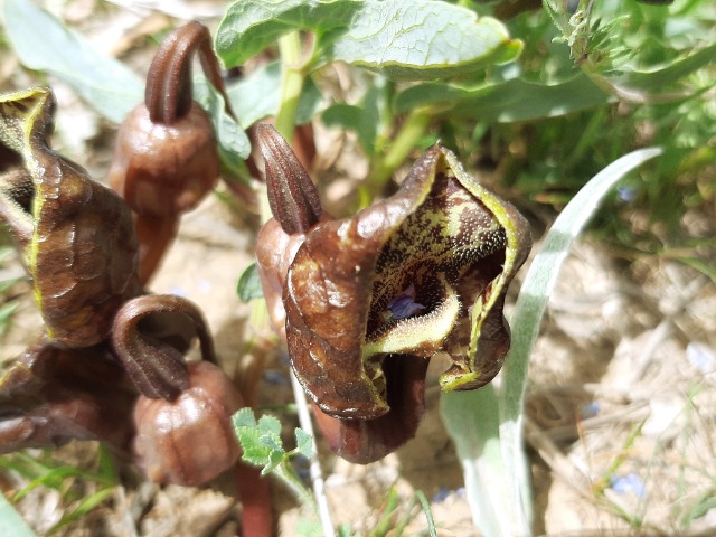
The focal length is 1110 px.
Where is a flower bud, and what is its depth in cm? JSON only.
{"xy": [189, 430], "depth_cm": 15.1}
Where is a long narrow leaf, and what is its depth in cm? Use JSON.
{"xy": [536, 309], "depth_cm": 15.4}
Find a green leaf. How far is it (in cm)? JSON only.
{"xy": [505, 100], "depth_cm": 17.5}
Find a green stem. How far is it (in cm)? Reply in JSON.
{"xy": [290, 84], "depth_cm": 17.4}
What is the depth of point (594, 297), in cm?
20.4
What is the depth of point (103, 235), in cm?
14.4
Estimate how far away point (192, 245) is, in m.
0.21
